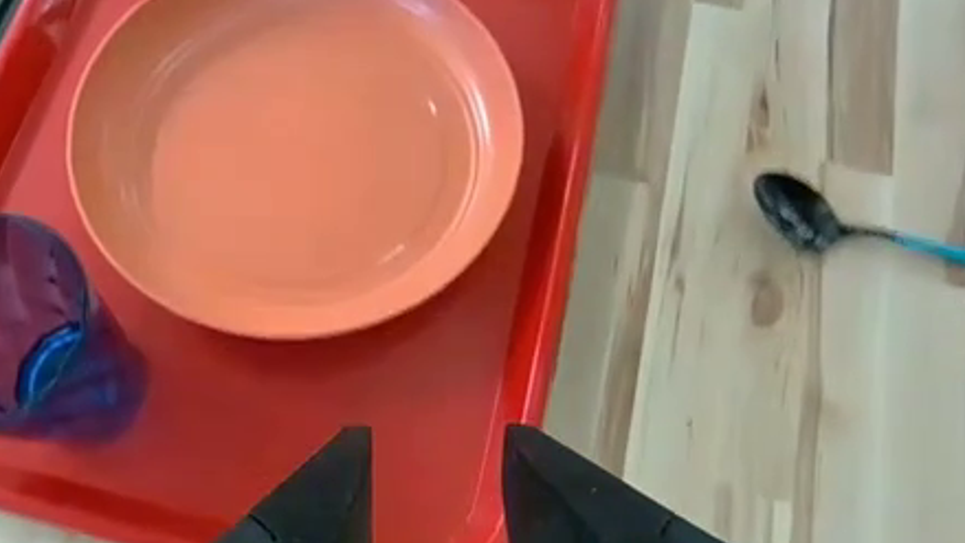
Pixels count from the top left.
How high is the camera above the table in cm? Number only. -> 37.3
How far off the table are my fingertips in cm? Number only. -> 26.3
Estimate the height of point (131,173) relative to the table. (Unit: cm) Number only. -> 1.7
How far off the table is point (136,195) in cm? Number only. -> 1.6
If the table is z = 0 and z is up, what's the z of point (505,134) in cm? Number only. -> 3.3
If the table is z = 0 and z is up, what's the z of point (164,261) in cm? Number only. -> 2.0
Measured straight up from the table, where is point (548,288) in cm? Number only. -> 1.9
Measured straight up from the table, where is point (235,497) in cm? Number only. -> 0.0
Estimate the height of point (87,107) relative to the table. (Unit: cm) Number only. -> 3.5
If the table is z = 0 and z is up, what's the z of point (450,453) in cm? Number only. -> 0.0
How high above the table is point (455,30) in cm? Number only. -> 3.3
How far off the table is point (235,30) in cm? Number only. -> 1.5
